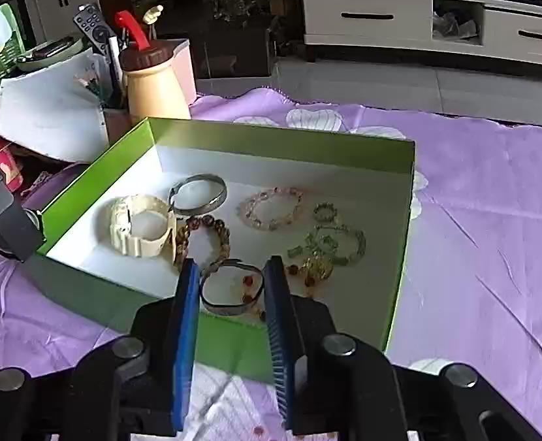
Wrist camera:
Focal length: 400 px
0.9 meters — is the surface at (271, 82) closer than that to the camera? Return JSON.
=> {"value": false}
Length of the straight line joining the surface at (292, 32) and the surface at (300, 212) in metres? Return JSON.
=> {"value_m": 1.72}
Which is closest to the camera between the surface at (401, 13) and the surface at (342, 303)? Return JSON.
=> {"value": "surface at (342, 303)"}
